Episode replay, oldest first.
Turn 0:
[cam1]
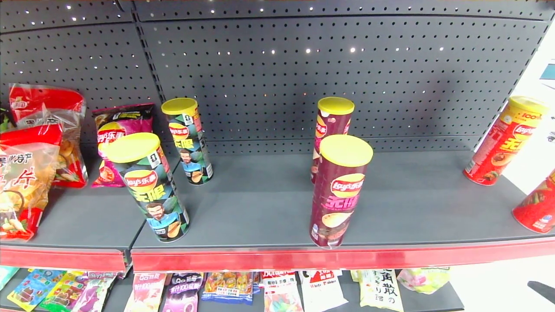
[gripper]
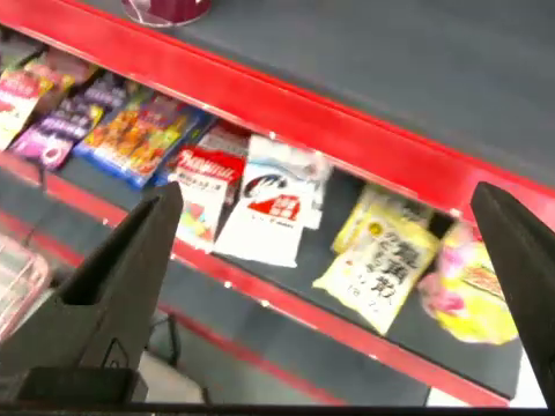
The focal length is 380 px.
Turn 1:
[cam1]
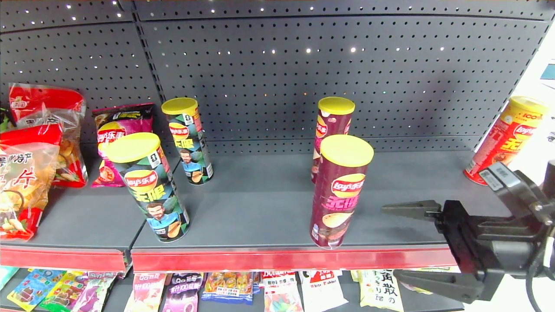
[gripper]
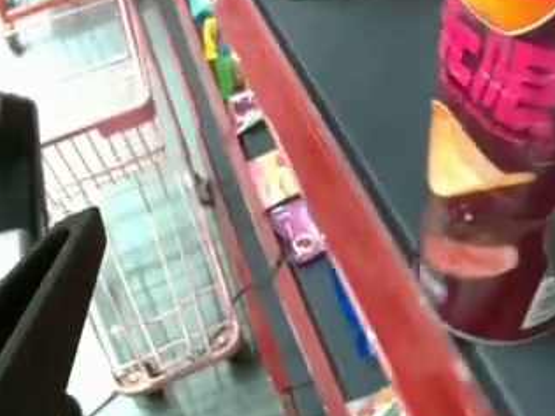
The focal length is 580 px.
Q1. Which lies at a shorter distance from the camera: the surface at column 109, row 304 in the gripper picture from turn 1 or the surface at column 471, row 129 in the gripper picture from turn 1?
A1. surface at column 471, row 129 in the gripper picture from turn 1

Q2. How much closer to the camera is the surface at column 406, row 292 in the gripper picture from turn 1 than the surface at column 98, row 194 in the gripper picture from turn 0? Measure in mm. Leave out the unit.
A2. 432

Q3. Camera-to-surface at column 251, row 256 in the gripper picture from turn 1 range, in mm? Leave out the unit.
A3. 1352

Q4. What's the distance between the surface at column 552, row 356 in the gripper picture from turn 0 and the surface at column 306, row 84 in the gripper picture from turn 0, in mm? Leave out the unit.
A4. 207

